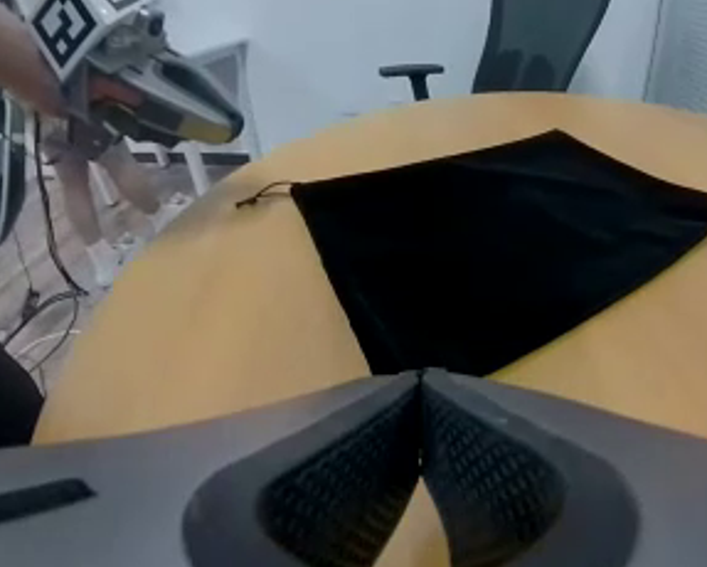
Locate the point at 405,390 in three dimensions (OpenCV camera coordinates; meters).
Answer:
(0.014, 0.031, 0.107)

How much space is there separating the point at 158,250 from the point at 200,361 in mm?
142

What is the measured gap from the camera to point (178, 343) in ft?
0.788

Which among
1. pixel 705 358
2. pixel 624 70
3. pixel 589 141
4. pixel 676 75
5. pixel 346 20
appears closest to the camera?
pixel 705 358

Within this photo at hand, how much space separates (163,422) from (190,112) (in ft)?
0.720

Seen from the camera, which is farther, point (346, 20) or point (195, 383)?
point (346, 20)

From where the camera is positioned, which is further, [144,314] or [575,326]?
[144,314]

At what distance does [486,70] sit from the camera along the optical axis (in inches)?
44.44

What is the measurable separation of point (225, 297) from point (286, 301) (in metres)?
0.047

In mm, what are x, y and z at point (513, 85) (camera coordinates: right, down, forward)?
(518, -641, 1020)

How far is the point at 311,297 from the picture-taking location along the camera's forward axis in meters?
0.256

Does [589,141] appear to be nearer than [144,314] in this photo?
No

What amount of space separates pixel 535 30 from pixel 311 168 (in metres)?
1.002

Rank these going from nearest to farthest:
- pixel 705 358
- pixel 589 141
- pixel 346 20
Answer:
pixel 705 358, pixel 589 141, pixel 346 20

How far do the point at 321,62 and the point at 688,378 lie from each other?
1799 mm

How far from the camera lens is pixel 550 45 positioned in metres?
0.842

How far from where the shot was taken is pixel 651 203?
26.5 centimetres

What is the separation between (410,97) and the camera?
5.057 ft

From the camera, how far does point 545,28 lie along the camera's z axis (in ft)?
2.758

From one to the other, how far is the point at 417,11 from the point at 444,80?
12.93 inches

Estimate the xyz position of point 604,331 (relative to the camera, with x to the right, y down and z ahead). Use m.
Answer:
(0.145, 0.035, 0.192)

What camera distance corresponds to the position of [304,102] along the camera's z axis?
172.4 centimetres

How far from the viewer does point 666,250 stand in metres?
0.222
